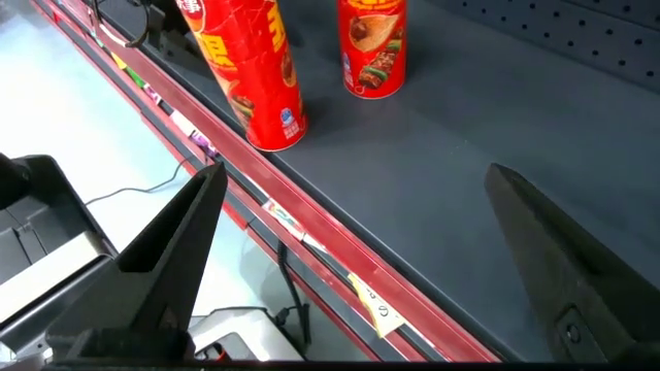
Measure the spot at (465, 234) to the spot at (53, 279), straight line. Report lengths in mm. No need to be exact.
~507 mm
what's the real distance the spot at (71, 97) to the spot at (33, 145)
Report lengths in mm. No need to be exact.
~312 mm
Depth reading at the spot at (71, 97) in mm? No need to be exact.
~1806 mm
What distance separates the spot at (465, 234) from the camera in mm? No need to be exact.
~270 mm
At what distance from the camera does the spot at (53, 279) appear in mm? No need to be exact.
~442 mm
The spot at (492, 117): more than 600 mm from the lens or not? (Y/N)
N
